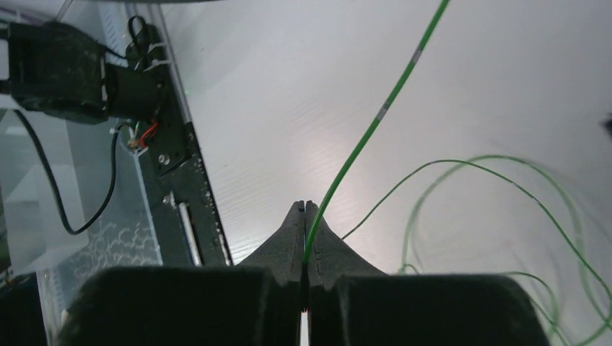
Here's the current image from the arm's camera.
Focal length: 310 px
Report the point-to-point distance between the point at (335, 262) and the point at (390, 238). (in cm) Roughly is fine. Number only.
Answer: 18
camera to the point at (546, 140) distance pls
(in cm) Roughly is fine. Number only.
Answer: 20
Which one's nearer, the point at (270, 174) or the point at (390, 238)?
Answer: point at (390, 238)
